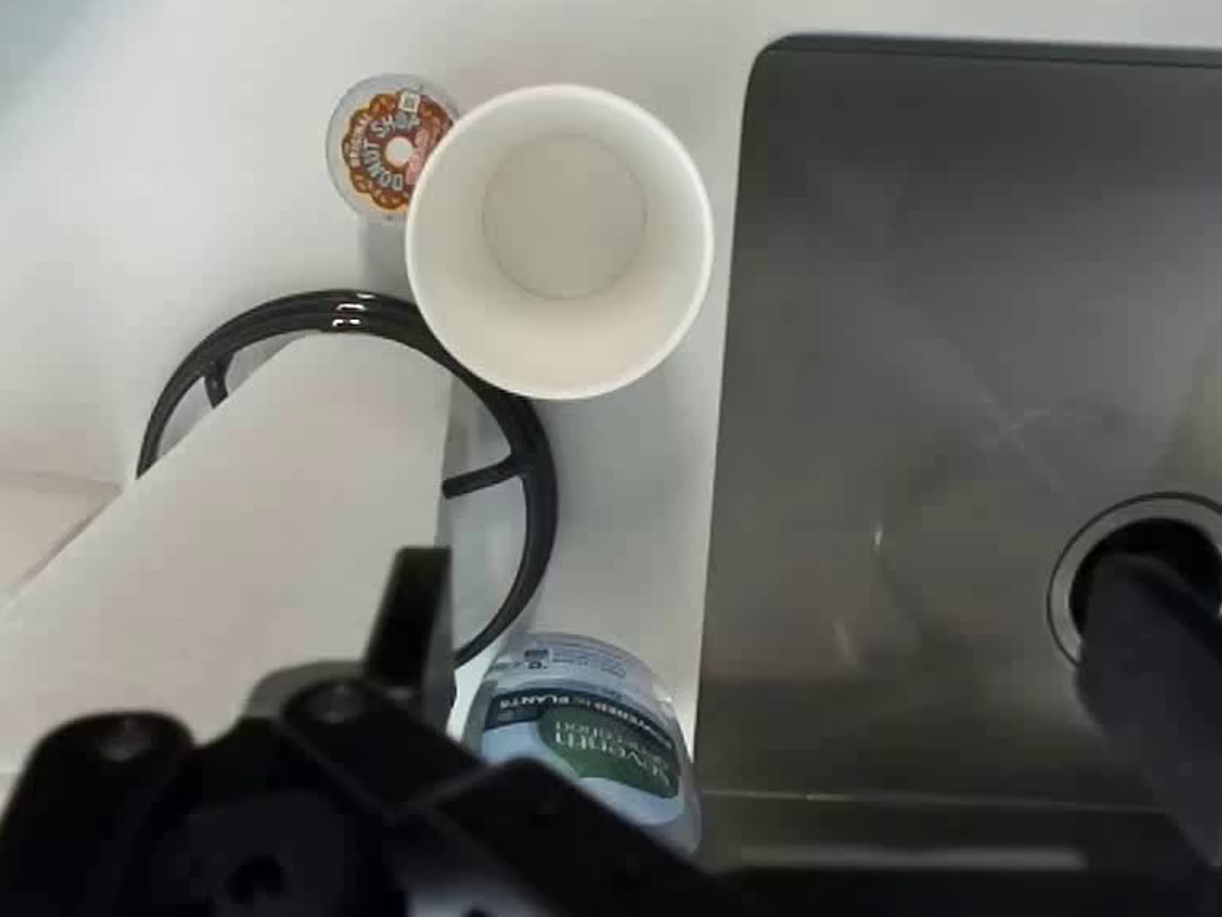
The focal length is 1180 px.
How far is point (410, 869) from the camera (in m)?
0.096
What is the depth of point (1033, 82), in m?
0.592
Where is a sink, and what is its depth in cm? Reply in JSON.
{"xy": [953, 293], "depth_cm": 63.1}
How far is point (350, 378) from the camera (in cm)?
39.3
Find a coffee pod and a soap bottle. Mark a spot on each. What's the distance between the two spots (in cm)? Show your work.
Coffee pod: pixel (387, 146), depth: about 40.1 cm
Soap bottle: pixel (586, 742), depth: about 40.6 cm
Difference across the image: about 21.5 cm
Depth difference = 40.6 - 40.1 = 0.5 cm
Straight-line distance = sqrt(difference across the image^2 + depth difference^2) = sqrt(21.5^2 + 0.5^2) = 21.5 cm
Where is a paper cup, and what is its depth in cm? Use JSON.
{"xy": [561, 244], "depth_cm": 44.8}
